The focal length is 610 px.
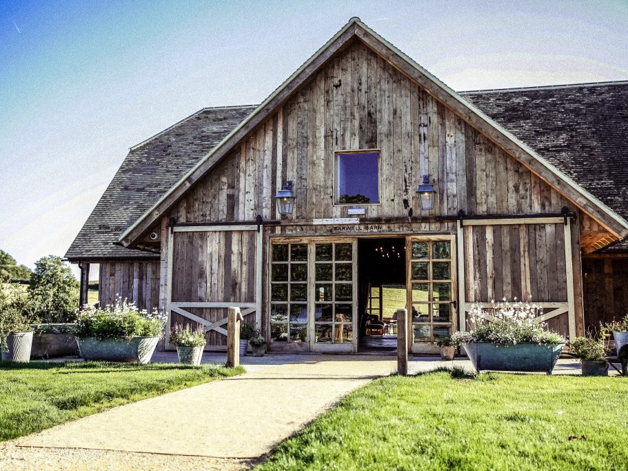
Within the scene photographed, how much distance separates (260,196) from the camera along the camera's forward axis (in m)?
12.4

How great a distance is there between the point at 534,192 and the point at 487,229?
42.2 inches

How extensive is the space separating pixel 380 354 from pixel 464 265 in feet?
7.77

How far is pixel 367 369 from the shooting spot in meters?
9.20

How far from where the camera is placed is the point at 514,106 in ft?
53.2

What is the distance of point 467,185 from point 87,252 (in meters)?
9.26

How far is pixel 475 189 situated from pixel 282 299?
169 inches

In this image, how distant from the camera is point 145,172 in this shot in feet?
57.3

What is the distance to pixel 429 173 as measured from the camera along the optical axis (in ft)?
38.7

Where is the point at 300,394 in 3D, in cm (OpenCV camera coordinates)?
(-15, 178, 688)

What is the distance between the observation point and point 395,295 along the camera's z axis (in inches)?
1267

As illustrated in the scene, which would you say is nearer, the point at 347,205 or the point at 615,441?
the point at 615,441

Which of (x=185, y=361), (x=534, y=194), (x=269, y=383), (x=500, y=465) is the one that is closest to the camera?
(x=500, y=465)

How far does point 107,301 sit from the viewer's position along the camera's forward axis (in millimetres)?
15219

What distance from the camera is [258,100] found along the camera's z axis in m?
19.2

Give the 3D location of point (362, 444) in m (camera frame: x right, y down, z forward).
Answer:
(0.34, 1.46, 4.30)

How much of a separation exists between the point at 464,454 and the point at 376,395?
2.06 metres

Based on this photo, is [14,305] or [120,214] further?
[120,214]

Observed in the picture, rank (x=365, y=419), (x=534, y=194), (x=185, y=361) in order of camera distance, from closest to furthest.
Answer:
(x=365, y=419)
(x=185, y=361)
(x=534, y=194)

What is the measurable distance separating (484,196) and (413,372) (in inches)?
174

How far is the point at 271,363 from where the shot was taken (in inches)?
403

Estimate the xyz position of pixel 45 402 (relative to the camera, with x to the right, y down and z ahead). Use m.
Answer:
(-2.58, 1.61, 5.89)

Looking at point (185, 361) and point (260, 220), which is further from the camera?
point (260, 220)
